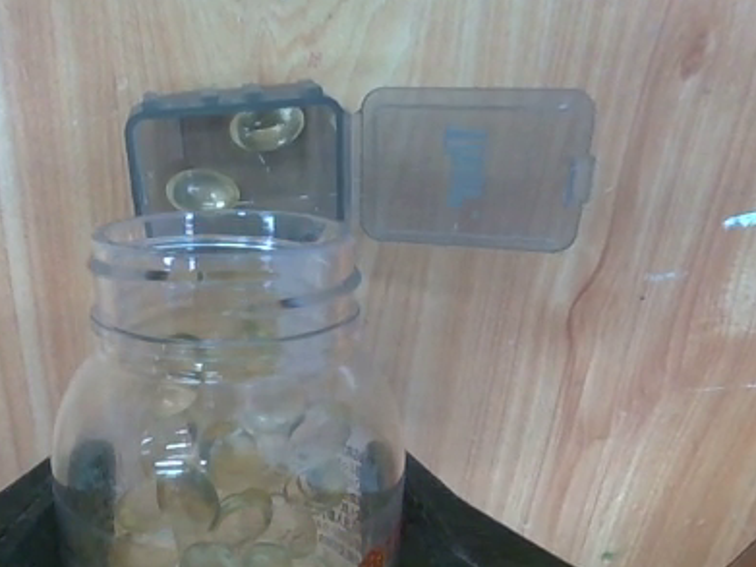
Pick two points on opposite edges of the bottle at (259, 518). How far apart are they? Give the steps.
Actual size ≈ 4.7 cm
Edges: (58, 518), (399, 518)
Size in the image = 399 - 58 = 341 px
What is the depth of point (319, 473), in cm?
9.4
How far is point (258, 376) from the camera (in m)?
0.092
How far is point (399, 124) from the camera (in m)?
0.132
